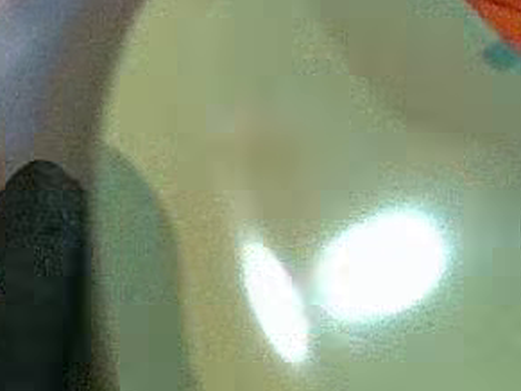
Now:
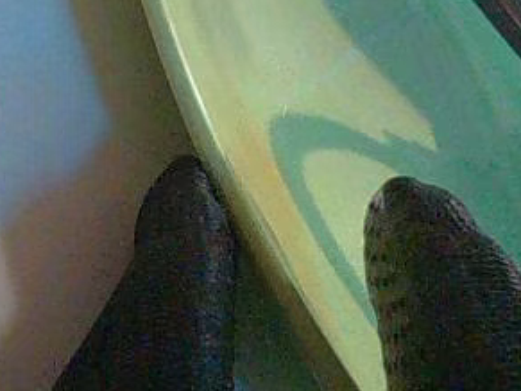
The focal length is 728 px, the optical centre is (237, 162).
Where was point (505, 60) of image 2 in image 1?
out of view
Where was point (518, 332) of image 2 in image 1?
on the gripper
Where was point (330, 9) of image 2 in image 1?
out of view
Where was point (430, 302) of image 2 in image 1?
on the gripper
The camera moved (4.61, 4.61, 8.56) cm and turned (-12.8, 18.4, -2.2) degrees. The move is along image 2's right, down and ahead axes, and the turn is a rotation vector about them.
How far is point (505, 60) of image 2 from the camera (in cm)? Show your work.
Same point in image 1: out of view, so can't triangulate
Depth ≈ 27.8 cm
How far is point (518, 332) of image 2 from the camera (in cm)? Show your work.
Same point in image 1: it moves with the camera, so can't triangulate
Depth ≈ 6.7 cm
